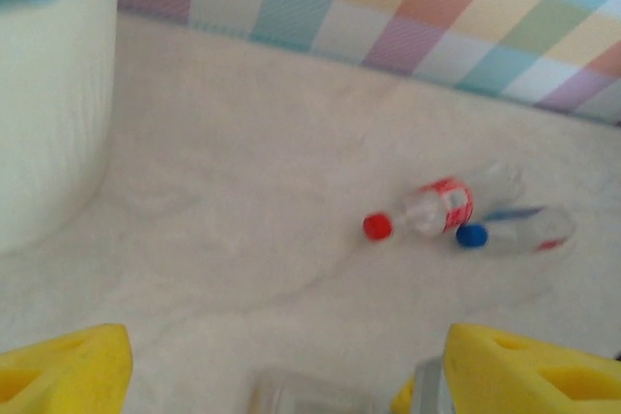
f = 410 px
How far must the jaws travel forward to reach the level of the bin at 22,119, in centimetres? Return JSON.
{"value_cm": 13.3}

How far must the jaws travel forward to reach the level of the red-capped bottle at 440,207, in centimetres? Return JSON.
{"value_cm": 32.7}

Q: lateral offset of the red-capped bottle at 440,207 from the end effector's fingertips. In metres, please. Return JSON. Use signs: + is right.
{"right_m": 0.173}

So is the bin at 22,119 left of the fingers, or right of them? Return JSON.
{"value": "left"}

